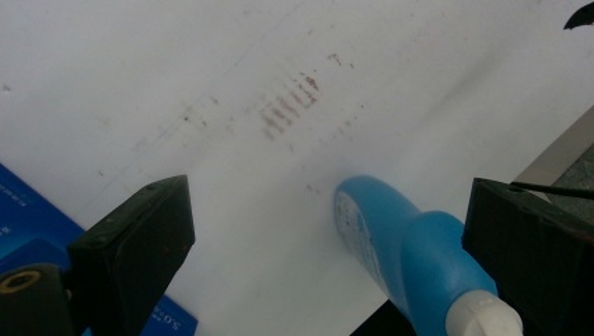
The camera's distance to the bottle @ x=412, y=255 comes out to 19.0 cm.
The distance between the lens and pixel x=292, y=282 is 31.7 cm.
Pixel x=565, y=101 is at a depth of 36.4 cm.
Seen from the camera, pixel x=247, y=213 lies further off than pixel x=107, y=317 by about 23.3 cm.
Pixel x=209, y=177 sits 28.2 cm from the camera.
Comparing pixel x=538, y=20 and pixel x=310, y=41, the more distant object is pixel x=538, y=20.
